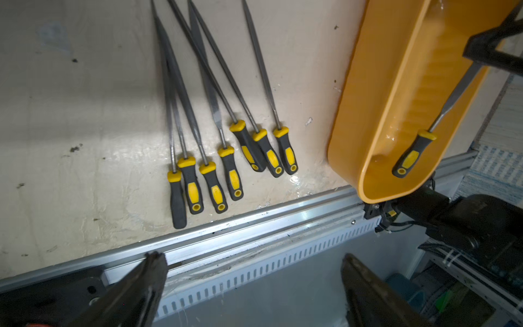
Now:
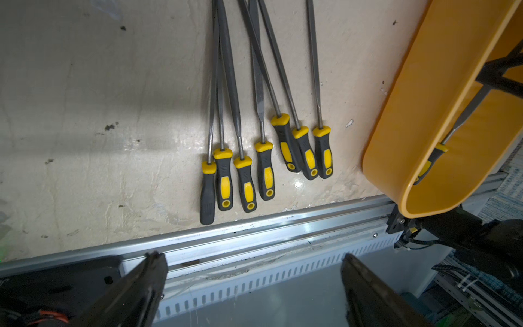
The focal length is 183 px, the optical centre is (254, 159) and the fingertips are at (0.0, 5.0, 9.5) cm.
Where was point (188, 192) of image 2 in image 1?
[160, 200]
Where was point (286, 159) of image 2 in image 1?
[249, 161]
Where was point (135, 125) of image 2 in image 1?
[99, 144]
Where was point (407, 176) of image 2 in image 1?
[360, 165]
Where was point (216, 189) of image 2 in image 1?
[185, 195]
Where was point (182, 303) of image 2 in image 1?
[170, 305]
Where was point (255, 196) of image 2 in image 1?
[225, 198]
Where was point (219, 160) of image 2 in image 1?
[184, 168]
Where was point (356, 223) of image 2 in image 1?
[333, 212]
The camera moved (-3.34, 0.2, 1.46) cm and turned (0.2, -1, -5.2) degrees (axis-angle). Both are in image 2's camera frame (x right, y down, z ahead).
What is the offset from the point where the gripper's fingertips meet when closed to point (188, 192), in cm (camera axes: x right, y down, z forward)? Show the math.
Match in image 1: (160, 200)
Lens distortion: small
Corrected for the turn = (160, 200) rotated by (-0.2, 1, 5.2) degrees = (161, 192)
Parallax in x = 161 - 188 = -27 px
Pixels from centre = 161 - 254 = -93 px
Depth = (focal length * move right - pixels from centre * move ahead) / parallax = (183 * (-3.34) - (-93) * 1.46) / (-27) = (-611.22 - (-135.78)) / (-27) = -475.44 / (-27) = 17.6 cm
Right of the camera: about -6.3 cm
Down from the camera: about 3.0 cm
From the fingertips = (right, down, depth) - fingertips = (-6.3, 3.0, 17.6) - (0.0, 5.0, 9.5) = (-6.3, -2.0, 8.1) cm
If I closed now, would that point be between the fingertips? no
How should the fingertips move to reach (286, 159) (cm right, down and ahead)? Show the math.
Match in image 1: (249, 161)
Lens distortion: small
Corrected for the turn = (249, 161) rotated by (-0.2, 1, 5.2) degrees = (252, 161)
Parallax in x = 252 - 286 = -34 px
Pixels from centre = 252 - 254 = -2 px
Depth = (focal length * move right - pixels from centre * move ahead) / parallax = (183 * (-3.34) - (-2) * 1.46) / (-34) = (-611.22 - (-2.92)) / (-34) = -608.3 / (-34) = 17.9 cm
Right of the camera = (x - centre x) * depth / focal length = (286 - 254) * 17.9 / 183 = 3.1 cm
Down from the camera = (y - centre y) * depth / focal length = (159 - 159) * 17.9 / 183 = 0.0 cm
From the fingertips = (right, down, depth) - fingertips = (3.1, 0.0, 17.9) - (0.0, 5.0, 9.5) = (3.1, -5.0, 8.4) cm
If I closed now, would that point be between the fingertips? no
